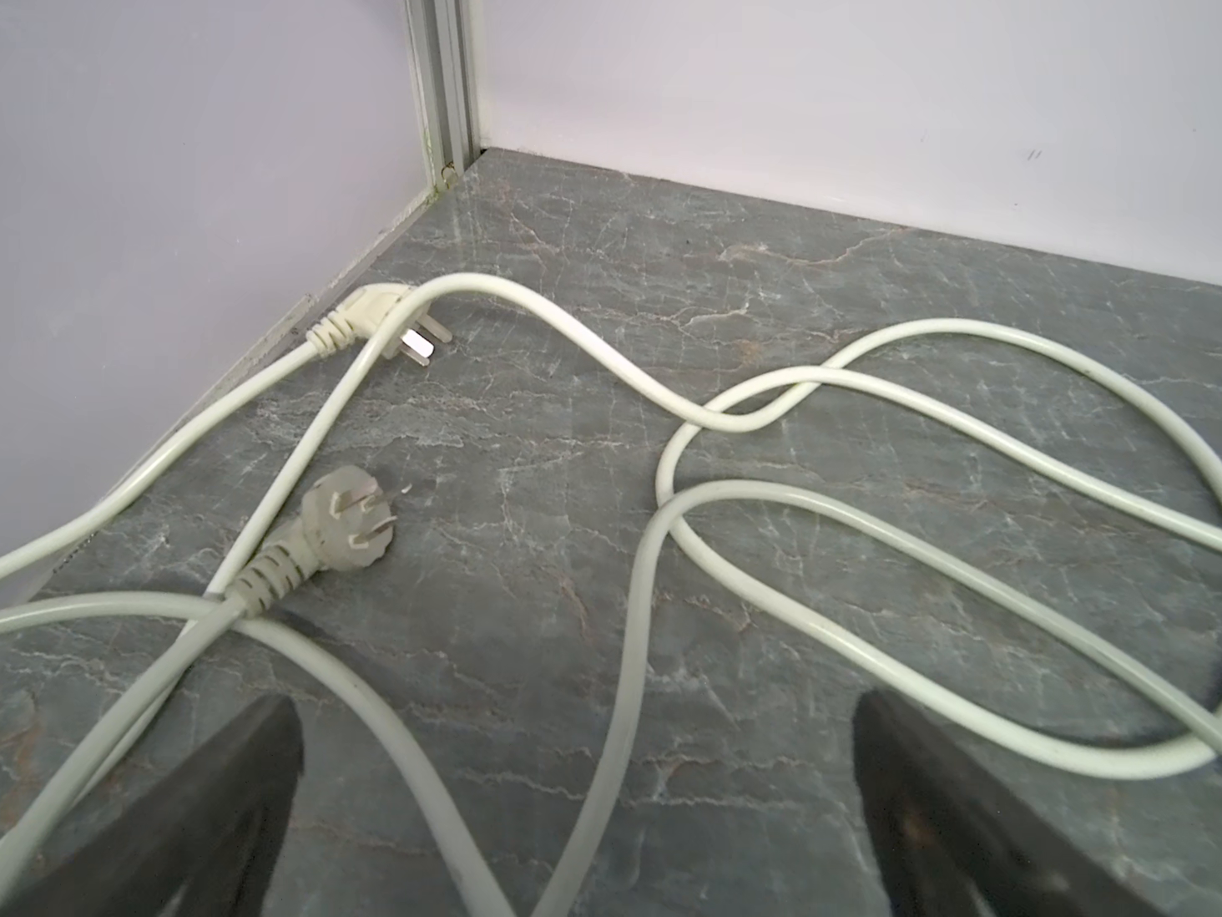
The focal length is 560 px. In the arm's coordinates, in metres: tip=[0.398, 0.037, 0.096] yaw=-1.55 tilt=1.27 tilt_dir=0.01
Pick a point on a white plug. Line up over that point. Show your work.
White plug: at (351, 323)
Spot straight below the gripper: (554, 848)
Gap right in the image ≈ -0.094 m
Gap up in the image ≈ 0.179 m
Image right, in the arm's axes = (cos(yaw), sin(yaw)) = (cos(-1.55), sin(-1.55)) = (0.021, -1.000)
Image up, in the arm's axes = (-sin(yaw), cos(yaw)) = (1.000, 0.021)
Move = gap right × image right + gap up × image up = -0.094 × (0.021, -1.000) + 0.179 × (1.000, 0.021) = (0.177, 0.098) m
Target = tip + move = (0.398, 0.037) + (0.177, 0.098) = (0.575, 0.135) m
Length of the move = √(0.177² + 0.098²) = 0.202 m
Already lined up (within 0.02 m)? 0.202 ≥ 0.02, so no
